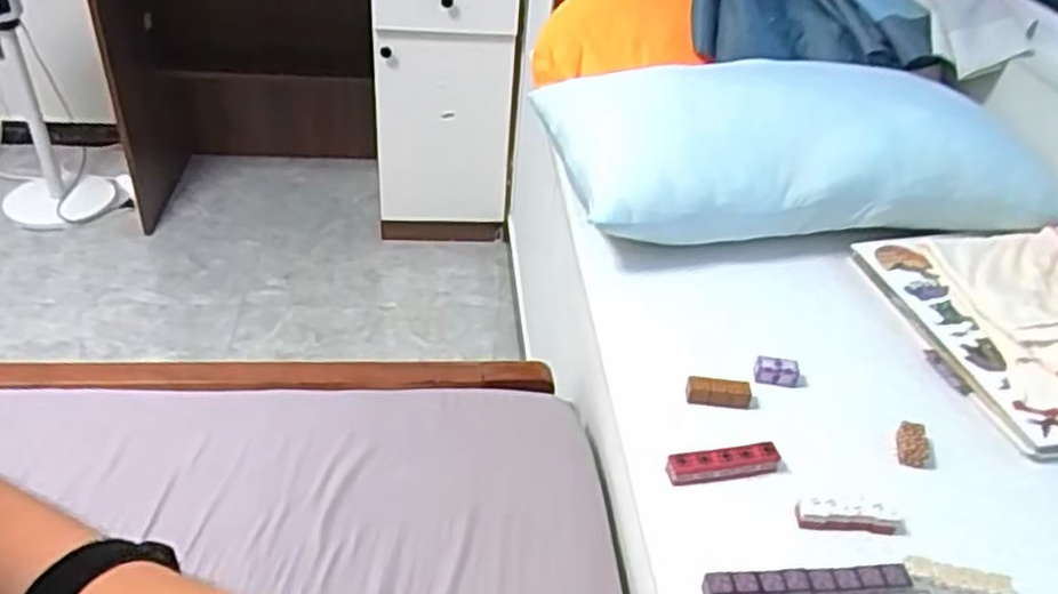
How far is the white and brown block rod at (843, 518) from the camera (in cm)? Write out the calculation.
Opposite edges: (794, 513), (903, 520)
Real size ~ 9.3 cm
Size in the image = sqrt((903 - 794)**2 + (520 - 513)**2) = 109 px
Focal length ~ 800 px
Depth = focal length * real size / size in the image = 800 * 9.3 / 109 = 68.3 cm
